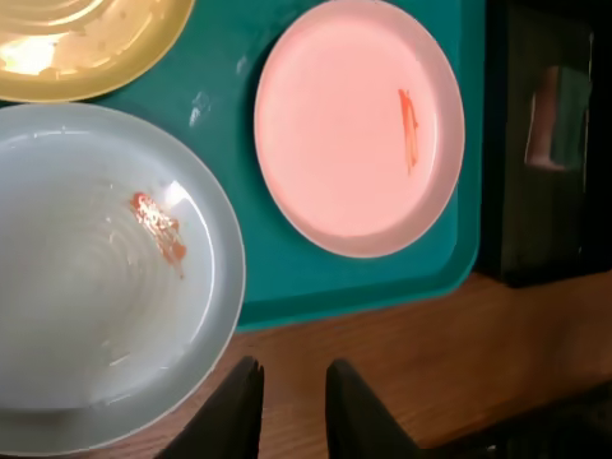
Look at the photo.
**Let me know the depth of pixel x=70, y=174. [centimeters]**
Looks like 23.0 centimeters.

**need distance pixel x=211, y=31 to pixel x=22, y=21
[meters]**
I'd say 0.104 meters.

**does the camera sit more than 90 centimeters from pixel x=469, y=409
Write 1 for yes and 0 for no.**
0

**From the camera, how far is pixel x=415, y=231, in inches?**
I'd say 13.3 inches.

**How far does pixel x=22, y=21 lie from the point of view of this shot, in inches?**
I'd estimate 8.4 inches.

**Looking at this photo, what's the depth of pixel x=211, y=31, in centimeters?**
Roughly 26.5 centimeters.

